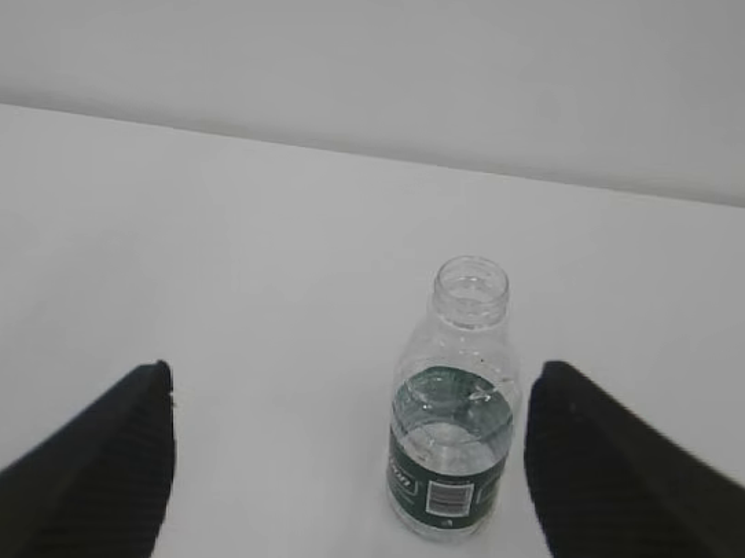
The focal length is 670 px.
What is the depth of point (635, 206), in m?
0.571
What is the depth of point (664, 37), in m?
0.506
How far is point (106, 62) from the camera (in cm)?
65.4
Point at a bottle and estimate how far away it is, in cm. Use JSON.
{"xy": [454, 391], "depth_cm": 28.8}
